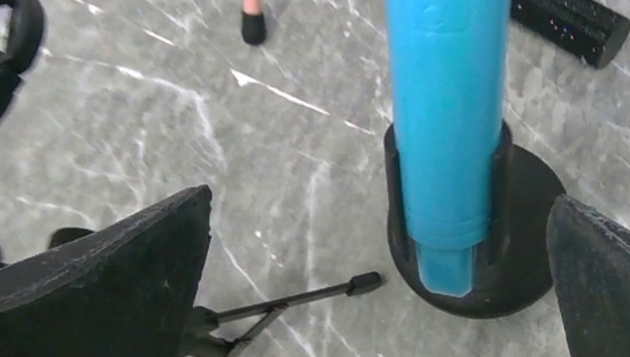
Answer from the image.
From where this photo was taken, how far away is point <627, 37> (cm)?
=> The camera is 38.2 centimetres from point <627, 37>.
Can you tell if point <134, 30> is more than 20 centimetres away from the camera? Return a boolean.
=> true
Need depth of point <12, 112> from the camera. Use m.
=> It's roughly 0.547 metres from the lens.
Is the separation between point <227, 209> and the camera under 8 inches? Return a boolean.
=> false
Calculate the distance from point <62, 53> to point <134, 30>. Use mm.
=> Somewhere around 71 millimetres.
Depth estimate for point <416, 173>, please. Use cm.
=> 17.9 centimetres or so.
